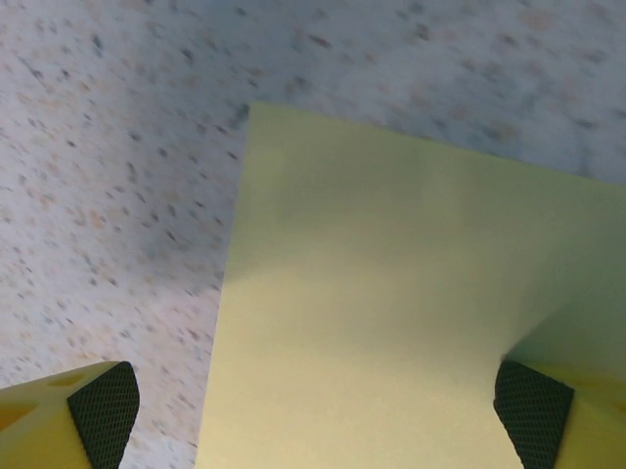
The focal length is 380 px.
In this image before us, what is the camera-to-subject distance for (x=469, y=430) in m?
0.097

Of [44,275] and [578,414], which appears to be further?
[44,275]

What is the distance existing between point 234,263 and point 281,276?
0.046 ft

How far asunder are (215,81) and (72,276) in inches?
3.24

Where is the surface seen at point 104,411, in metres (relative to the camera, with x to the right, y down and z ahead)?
(-0.044, 0.037, 0.080)

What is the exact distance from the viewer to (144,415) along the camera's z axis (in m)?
0.132

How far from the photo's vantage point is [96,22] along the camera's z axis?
101 millimetres

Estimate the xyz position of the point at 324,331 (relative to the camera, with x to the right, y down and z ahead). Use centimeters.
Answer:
(0.3, 2.5, 10.3)

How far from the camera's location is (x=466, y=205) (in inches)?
3.33

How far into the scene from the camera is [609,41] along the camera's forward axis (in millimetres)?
70

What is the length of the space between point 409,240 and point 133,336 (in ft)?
0.309

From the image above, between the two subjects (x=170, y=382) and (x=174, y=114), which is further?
(x=170, y=382)

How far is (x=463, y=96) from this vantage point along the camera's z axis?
0.080m

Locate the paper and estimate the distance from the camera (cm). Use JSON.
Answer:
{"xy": [391, 313], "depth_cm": 9.6}

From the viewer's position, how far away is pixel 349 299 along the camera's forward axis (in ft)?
0.323

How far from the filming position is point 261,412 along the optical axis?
0.116 m

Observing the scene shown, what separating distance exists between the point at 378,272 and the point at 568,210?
1.68 inches
